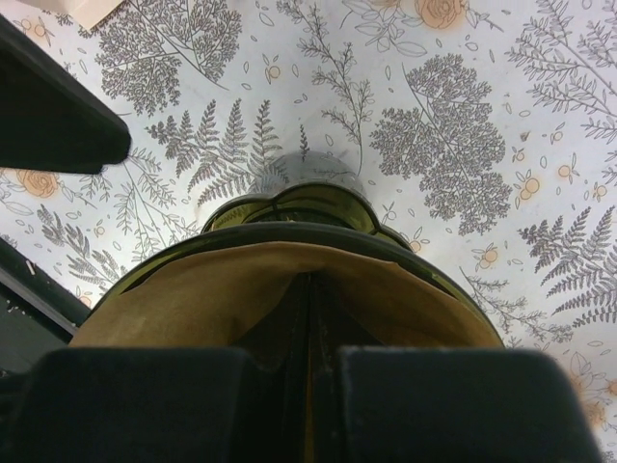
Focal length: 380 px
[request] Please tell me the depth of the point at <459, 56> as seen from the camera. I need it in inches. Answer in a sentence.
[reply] The point at <459, 56> is at a depth of 9.8 inches.
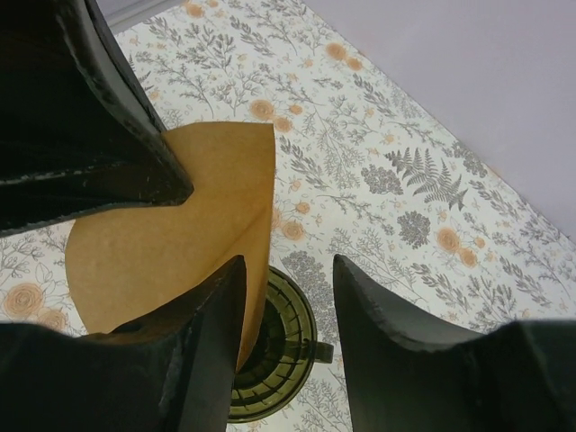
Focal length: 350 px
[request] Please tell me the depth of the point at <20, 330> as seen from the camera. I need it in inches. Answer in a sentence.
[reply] The point at <20, 330> is at a depth of 1.3 inches.
